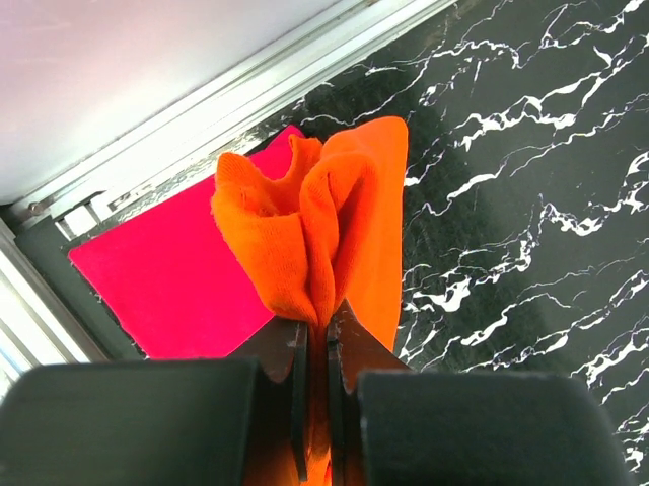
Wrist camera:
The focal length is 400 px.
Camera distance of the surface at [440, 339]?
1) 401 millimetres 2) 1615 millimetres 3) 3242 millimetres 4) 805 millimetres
1
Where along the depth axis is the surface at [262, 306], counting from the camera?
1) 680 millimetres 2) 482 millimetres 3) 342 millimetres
3
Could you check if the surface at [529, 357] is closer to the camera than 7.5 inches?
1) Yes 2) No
2
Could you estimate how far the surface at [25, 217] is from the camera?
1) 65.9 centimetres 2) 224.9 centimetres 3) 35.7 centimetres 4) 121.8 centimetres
3
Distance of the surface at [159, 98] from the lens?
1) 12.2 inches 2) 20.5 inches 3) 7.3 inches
1
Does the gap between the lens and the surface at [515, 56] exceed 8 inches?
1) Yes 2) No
1
